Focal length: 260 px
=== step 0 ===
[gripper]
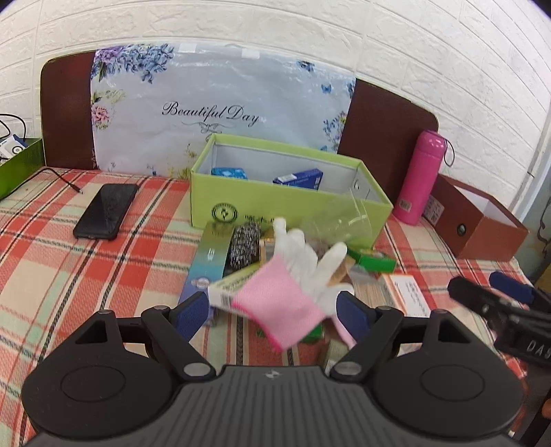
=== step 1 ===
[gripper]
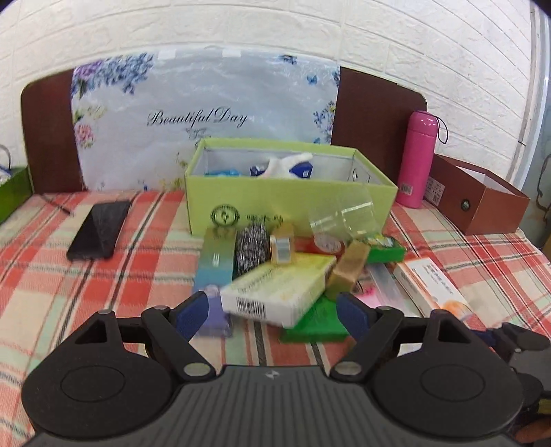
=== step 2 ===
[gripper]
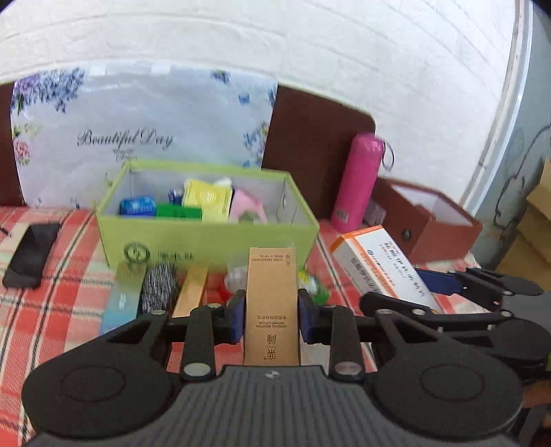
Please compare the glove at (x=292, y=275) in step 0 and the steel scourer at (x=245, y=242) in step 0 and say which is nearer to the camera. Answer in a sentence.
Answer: Comparing the glove at (x=292, y=275) in step 0 with the steel scourer at (x=245, y=242) in step 0, the nearer to the camera is the glove.
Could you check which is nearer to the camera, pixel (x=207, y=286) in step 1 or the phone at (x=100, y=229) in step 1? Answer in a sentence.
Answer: The nearer to the camera, of pixel (x=207, y=286) in step 1 and the phone at (x=100, y=229) in step 1, is pixel (x=207, y=286) in step 1.
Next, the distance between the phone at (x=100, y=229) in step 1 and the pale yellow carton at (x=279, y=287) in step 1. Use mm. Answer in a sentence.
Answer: As the crow flies, the phone at (x=100, y=229) in step 1 to the pale yellow carton at (x=279, y=287) in step 1 is 272 mm.
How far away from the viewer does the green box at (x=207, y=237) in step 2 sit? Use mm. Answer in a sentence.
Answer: From the lens, the green box at (x=207, y=237) in step 2 is about 292 mm away.
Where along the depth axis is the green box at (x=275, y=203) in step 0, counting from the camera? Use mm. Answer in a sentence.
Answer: The range from the camera to the green box at (x=275, y=203) in step 0 is 323 mm.
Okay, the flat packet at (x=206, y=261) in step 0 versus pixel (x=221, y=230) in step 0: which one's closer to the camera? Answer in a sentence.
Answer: When the flat packet at (x=206, y=261) in step 0 and pixel (x=221, y=230) in step 0 are compared by distance to the camera, the closer is the flat packet at (x=206, y=261) in step 0.
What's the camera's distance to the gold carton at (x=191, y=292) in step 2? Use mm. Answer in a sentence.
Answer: Along the camera's viewing axis, the gold carton at (x=191, y=292) in step 2 is 268 mm out.
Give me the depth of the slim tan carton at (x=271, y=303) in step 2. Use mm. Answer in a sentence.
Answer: The range from the camera to the slim tan carton at (x=271, y=303) in step 2 is 135 mm.
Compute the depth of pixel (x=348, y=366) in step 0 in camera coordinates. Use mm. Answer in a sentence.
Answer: In camera coordinates, pixel (x=348, y=366) in step 0 has a depth of 63 mm.
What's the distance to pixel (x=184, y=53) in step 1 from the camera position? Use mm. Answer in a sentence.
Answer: Judging by eye, pixel (x=184, y=53) in step 1 is 319 mm from the camera.
